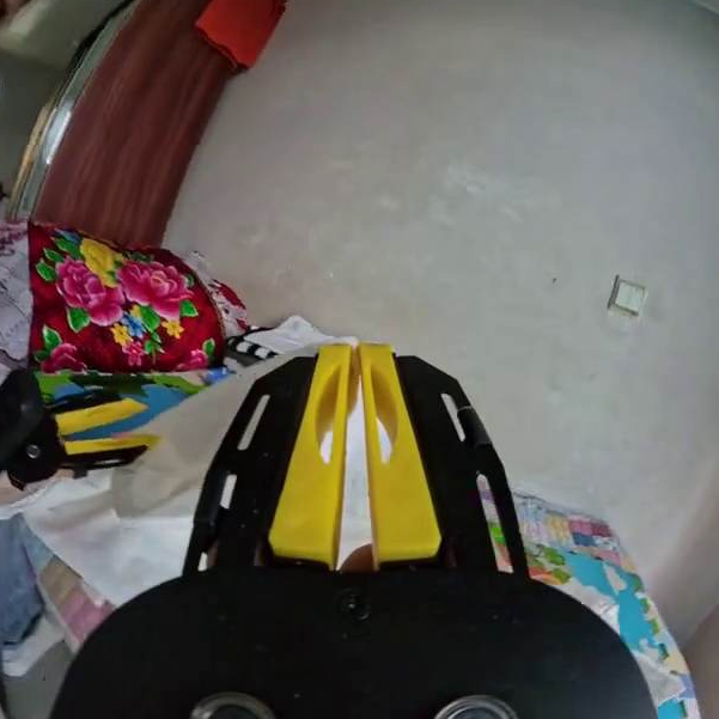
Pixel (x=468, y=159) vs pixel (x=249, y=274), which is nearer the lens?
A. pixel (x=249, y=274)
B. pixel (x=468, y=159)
B
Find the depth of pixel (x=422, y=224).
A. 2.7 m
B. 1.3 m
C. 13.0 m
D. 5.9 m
B
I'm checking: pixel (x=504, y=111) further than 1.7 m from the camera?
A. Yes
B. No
B
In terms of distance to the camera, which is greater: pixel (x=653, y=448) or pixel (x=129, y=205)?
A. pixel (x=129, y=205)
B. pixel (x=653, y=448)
A
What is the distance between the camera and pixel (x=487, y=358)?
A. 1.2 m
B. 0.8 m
A
